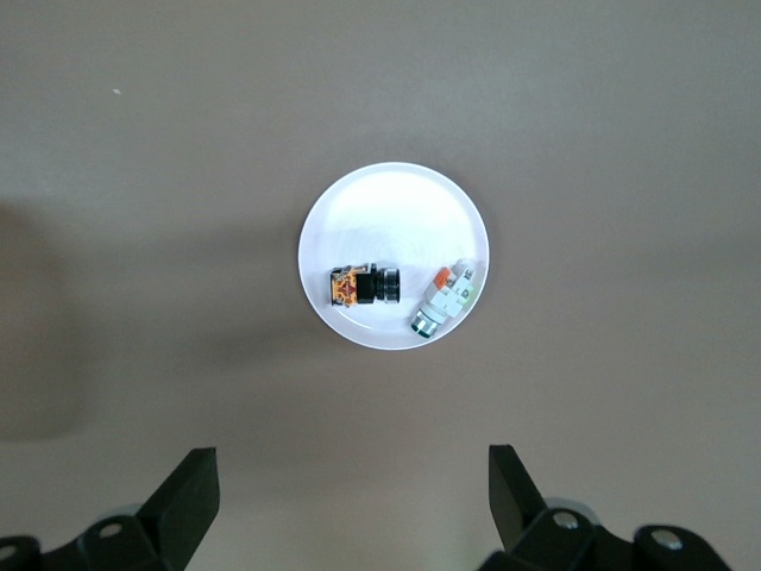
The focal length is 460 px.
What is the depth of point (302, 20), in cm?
40.7
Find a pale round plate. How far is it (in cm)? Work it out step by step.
Location: (392, 214)
Endpoints: (299, 256), (488, 256)
Size in the image = 488 - 299 = 189 px
Physical size ≈ 18.4 cm
Depth = focal length * physical size / size in the image = 460 * 18.4 / 189 = 44.8 cm
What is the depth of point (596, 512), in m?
0.546
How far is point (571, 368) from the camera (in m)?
0.498
